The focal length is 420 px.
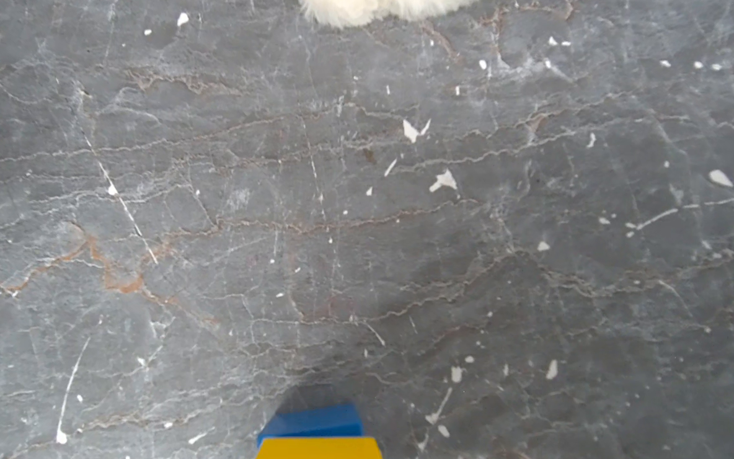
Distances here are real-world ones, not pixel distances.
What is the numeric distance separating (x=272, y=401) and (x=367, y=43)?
0.474 feet

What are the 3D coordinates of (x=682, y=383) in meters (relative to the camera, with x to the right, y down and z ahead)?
(0.119, 0.055, 0.167)

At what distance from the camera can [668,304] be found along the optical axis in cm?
17.3

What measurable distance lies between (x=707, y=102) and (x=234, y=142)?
0.649ft

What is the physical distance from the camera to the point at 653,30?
200 mm

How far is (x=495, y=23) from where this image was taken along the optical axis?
0.195m

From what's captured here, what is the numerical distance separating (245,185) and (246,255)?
1.08 inches

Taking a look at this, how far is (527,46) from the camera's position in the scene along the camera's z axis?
0.194m

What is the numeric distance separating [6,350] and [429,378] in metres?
0.167

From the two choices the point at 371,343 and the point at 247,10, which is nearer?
the point at 371,343

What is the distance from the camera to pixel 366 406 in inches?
6.07

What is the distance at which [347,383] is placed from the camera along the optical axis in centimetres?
15.6

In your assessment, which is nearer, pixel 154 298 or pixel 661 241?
pixel 154 298

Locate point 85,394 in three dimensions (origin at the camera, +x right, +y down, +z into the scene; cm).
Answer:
(-11.0, 6.0, 14.6)

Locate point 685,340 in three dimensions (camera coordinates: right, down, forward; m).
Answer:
(0.122, 0.041, 0.171)

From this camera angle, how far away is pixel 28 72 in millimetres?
175

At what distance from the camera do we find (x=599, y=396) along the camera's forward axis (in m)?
0.163

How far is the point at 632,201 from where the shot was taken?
0.182 metres

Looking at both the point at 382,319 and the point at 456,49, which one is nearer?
the point at 382,319

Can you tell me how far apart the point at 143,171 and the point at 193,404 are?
0.092m

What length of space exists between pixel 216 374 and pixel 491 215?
0.125m
